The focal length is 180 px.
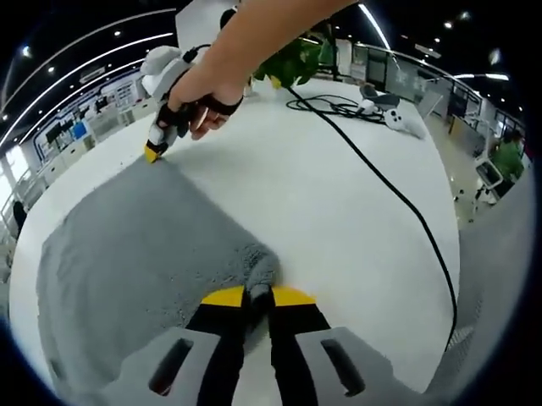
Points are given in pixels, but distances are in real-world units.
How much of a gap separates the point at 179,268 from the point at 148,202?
0.362 feet

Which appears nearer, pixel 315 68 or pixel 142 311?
pixel 142 311

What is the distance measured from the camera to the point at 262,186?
8.24 inches

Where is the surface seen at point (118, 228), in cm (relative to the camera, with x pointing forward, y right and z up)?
(15.9, -17.2, -2.6)

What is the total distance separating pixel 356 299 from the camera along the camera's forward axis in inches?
4.35

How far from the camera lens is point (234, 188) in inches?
8.29

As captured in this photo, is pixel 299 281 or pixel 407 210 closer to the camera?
pixel 299 281

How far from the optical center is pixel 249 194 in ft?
0.660

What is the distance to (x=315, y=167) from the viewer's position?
0.233 meters

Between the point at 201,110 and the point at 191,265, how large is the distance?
0.225 m

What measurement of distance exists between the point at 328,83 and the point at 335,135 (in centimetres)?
115.4

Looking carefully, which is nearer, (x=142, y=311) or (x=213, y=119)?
(x=142, y=311)

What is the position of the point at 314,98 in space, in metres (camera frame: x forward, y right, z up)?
(0.561, 0.185, 0.400)

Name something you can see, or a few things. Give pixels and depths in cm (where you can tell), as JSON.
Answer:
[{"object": "black cable", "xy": [412, 205]}, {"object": "white controller", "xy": [398, 122], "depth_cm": 33.7}, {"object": "green plant", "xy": [291, 59], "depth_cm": 39.7}, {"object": "grey towel", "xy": [128, 255], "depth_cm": 13.5}]

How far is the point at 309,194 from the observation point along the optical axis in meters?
0.194

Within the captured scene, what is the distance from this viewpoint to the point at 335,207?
0.178 metres

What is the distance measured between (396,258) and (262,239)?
12.9 centimetres

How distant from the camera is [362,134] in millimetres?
318
